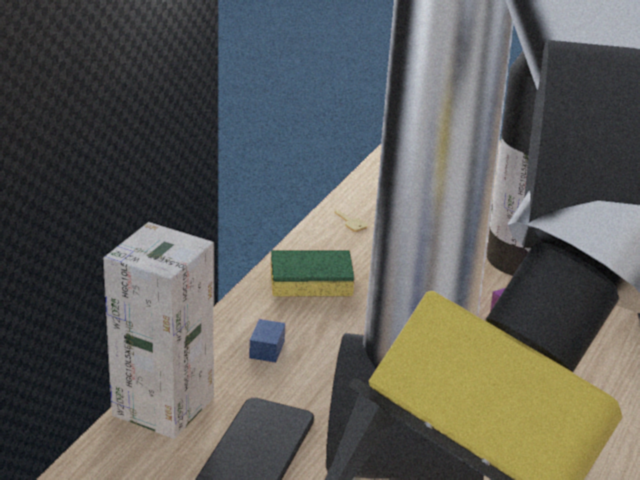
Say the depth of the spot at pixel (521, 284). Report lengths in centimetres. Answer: 65
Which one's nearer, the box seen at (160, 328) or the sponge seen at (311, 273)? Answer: box
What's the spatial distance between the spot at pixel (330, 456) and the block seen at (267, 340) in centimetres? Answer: 35
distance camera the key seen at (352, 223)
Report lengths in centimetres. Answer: 156
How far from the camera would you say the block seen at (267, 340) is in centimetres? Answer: 131
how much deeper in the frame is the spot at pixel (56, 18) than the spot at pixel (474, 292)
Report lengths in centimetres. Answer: 58
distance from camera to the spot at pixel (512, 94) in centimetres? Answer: 139
